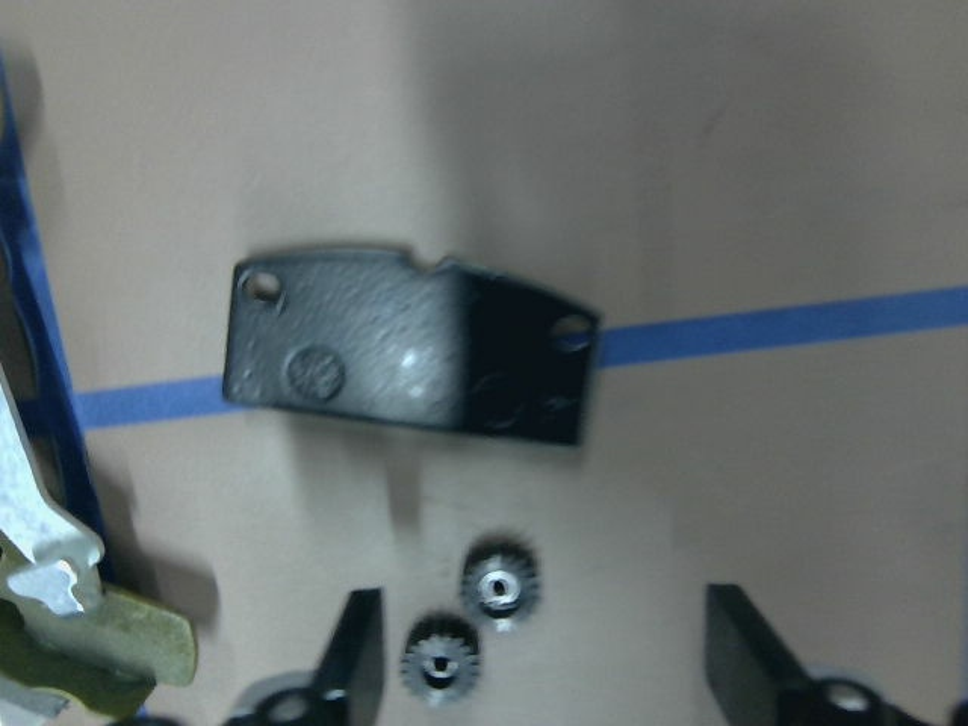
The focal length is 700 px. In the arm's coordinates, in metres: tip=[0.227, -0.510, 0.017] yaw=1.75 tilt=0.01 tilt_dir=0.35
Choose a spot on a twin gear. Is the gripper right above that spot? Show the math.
Twin gear: at (440, 660)
Where the gripper would land: (535, 567)
Error right in the picture: about -0.026 m
Error up in the picture: about -0.027 m
Picture right, in the arm's axes = (cos(yaw), sin(yaw)) = (cos(1.75), sin(1.75)) = (-0.178, 0.984)
Picture up, in the arm's axes = (-sin(yaw), cos(yaw)) = (-0.984, -0.178)
Move = error right * picture right + error up * picture up = -0.026 * (-0.178, 0.984) + (-0.027) * (-0.984, -0.178) = (0.031, -0.021) m
Target = tip + move = (0.227, -0.510) + (0.031, -0.021) = (0.258, -0.531) m
Distance to move = sqrt(0.031^2 + (-0.021)^2) = 0.037 m
Lined up (within 0.02 m)? 0.037 >= 0.02, so no
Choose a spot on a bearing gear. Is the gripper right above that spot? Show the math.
Bearing gear: at (498, 578)
Where the gripper would land: (535, 567)
Error right in the picture: about -0.011 m
Error up in the picture: about -0.003 m
Picture right, in the arm's axes = (cos(yaw), sin(yaw)) = (cos(1.75), sin(1.75)) = (-0.178, 0.984)
Picture up, in the arm's axes = (-sin(yaw), cos(yaw)) = (-0.984, -0.178)
Move = error right * picture right + error up * picture up = -0.011 * (-0.178, 0.984) + (-0.003) * (-0.984, -0.178) = (0.005, -0.010) m
Target = tip + move = (0.227, -0.510) + (0.005, -0.010) = (0.232, -0.520) m
Distance to move = sqrt(0.005^2 + (-0.010)^2) = 0.011 m
Lined up (within 0.02 m)? 0.011 < 0.02, so yes
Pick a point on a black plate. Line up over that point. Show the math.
Black plate: at (410, 345)
Where the gripper would land: (535, 567)
Error right in the picture: about -0.030 m
Error up in the picture: about 0.061 m
Picture right, in the arm's axes = (cos(yaw), sin(yaw)) = (cos(1.75), sin(1.75)) = (-0.178, 0.984)
Picture up, in the arm's axes = (-sin(yaw), cos(yaw)) = (-0.984, -0.178)
Move = error right * picture right + error up * picture up = -0.030 * (-0.178, 0.984) + 0.061 * (-0.984, -0.178) = (-0.055, -0.040) m
Target = tip + move = (0.227, -0.510) + (-0.055, -0.040) = (0.172, -0.550) m
Distance to move = sqrt((-0.055)^2 + (-0.040)^2) = 0.068 m
Lined up before the move (within 0.02 m)? 0.068 >= 0.02, so no
